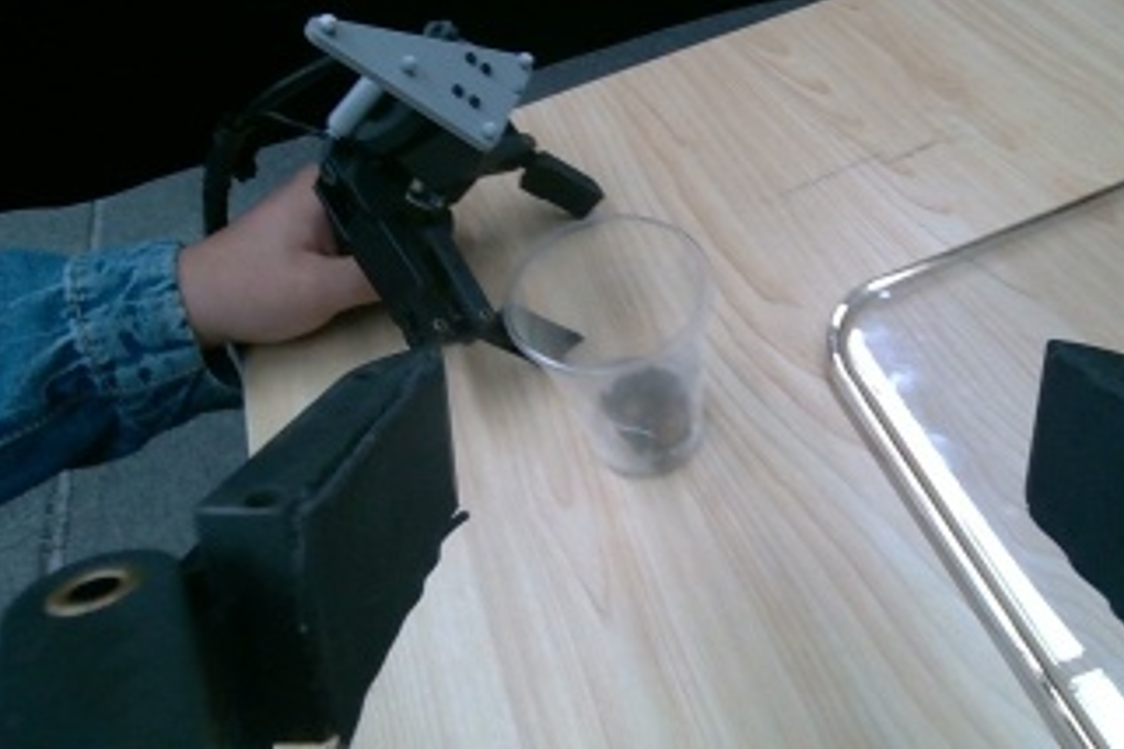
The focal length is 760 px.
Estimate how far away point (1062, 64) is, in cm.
44.5
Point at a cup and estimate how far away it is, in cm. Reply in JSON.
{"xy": [632, 369], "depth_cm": 25.3}
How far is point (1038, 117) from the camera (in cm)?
42.0
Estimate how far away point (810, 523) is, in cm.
29.6
